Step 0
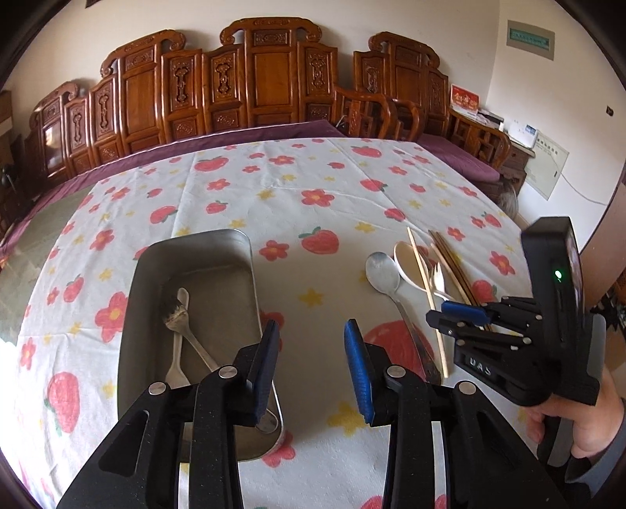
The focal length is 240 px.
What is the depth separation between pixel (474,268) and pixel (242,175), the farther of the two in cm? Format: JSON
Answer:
{"value_cm": 13.3}
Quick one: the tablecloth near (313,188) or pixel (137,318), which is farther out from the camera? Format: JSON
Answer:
{"value": "tablecloth near (313,188)"}
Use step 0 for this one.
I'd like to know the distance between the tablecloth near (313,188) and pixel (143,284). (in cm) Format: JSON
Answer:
{"value_cm": 30.9}
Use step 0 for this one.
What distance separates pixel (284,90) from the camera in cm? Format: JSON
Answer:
{"value_cm": 98.5}
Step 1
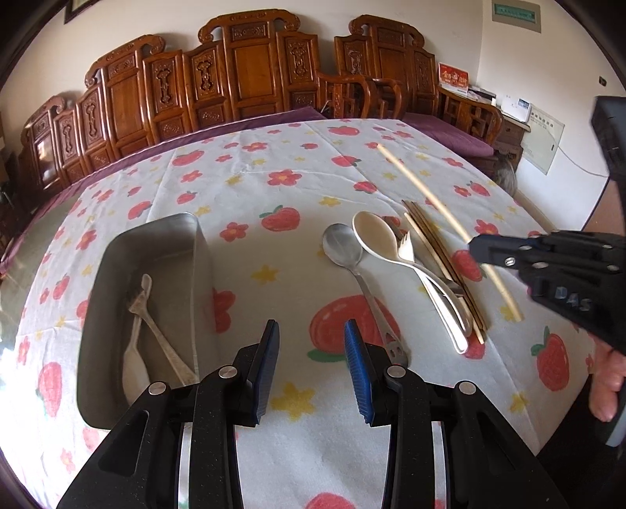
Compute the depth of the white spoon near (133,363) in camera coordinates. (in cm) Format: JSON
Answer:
{"value_cm": 15.6}
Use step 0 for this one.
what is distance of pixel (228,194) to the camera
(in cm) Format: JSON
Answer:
{"value_cm": 38.1}
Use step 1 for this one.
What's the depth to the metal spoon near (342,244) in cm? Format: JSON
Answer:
{"value_cm": 26.1}
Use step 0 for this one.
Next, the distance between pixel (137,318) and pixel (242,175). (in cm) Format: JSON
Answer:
{"value_cm": 34.1}
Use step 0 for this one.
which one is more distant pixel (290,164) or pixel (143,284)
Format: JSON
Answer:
{"value": "pixel (290,164)"}
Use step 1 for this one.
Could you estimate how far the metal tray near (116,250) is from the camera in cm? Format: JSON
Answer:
{"value_cm": 20.7}
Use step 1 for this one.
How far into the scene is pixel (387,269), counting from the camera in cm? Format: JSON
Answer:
{"value_cm": 24.4}
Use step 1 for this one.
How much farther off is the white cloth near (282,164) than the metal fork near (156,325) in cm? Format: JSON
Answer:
{"value_cm": 20.8}
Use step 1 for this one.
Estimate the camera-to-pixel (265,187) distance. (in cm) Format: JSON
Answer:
{"value_cm": 35.1}
